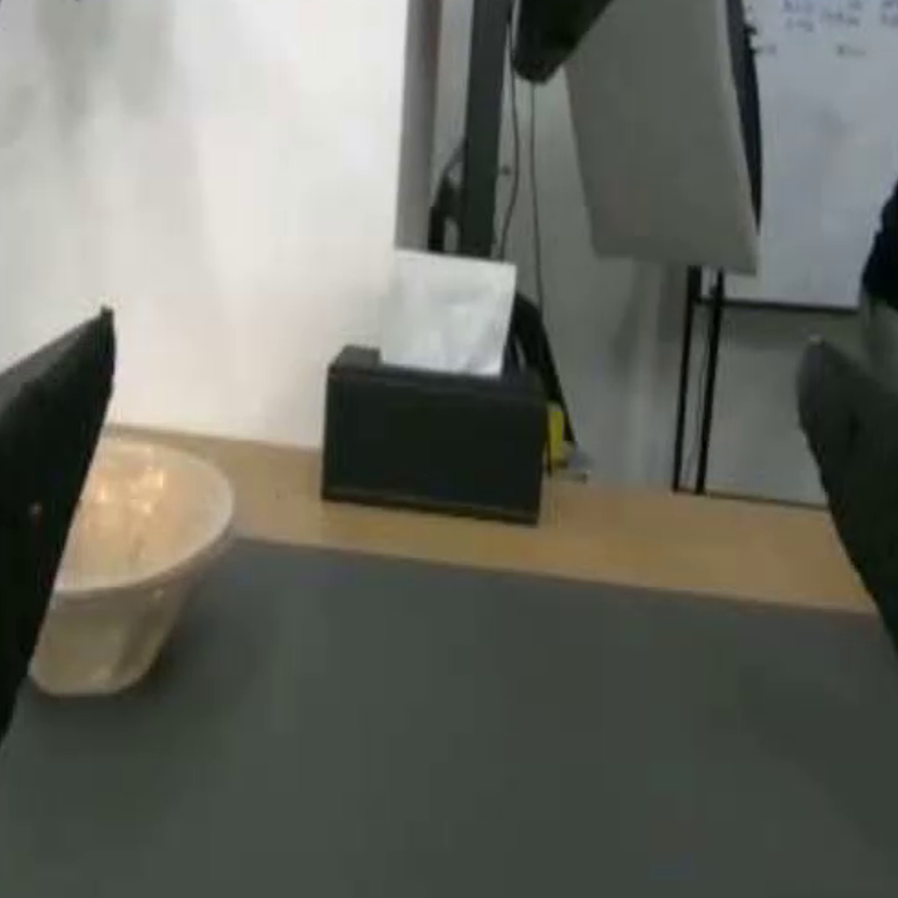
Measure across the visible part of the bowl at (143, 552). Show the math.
Real span ≈ 16.3 cm
Opposite edges: (97, 693), (178, 450)
Apparent span = √((178 − 97)² + (693 − 450)²) = 256 px
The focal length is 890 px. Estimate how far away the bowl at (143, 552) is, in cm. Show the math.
Depth = focal length × real span / apparent span = 890 × 16.3 / 256 = 56.7 cm
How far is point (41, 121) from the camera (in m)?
0.987
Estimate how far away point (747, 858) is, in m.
0.400
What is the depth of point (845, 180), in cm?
276.3
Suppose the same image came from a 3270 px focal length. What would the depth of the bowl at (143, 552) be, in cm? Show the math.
Depth = focal length × real span / apparent span = 3270 × 16.3 / 256 = 208.2 cm
